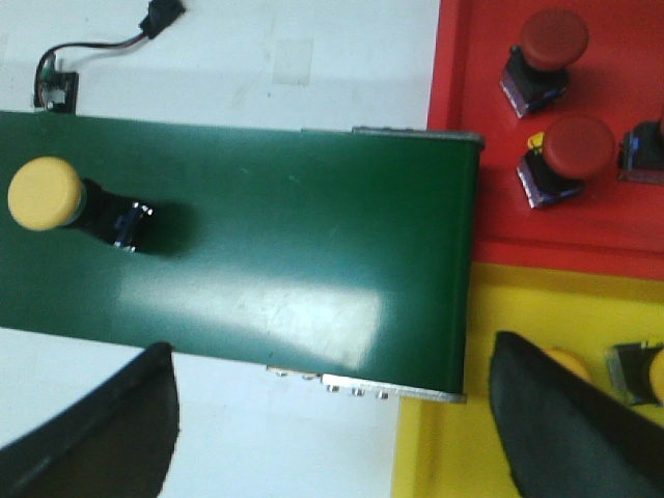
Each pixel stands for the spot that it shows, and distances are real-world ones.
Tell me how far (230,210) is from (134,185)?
0.221ft

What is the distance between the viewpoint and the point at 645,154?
1.036 feet

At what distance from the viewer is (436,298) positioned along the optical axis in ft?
0.949

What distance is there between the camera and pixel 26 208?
0.838 feet

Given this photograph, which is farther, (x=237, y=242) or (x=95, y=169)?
(x=95, y=169)

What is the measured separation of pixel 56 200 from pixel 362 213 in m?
0.163

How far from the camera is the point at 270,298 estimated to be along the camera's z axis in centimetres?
30.4

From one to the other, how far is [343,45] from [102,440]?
38.0 cm

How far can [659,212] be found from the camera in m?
0.342

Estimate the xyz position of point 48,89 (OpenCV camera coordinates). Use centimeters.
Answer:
(-23.1, -12.1, 42.5)

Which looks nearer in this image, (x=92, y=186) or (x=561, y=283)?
(x=92, y=186)

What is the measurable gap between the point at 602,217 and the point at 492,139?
0.297ft

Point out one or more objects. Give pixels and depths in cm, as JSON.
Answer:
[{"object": "yellow tray", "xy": [457, 457], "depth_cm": 33.5}, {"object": "red tray", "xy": [582, 224], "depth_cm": 34.8}]

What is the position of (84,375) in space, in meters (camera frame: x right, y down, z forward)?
(-0.184, 0.104, 0.388)

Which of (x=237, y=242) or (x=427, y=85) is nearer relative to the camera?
(x=237, y=242)

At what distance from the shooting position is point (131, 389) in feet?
0.298

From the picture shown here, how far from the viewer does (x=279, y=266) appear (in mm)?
307

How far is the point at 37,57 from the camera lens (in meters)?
0.450
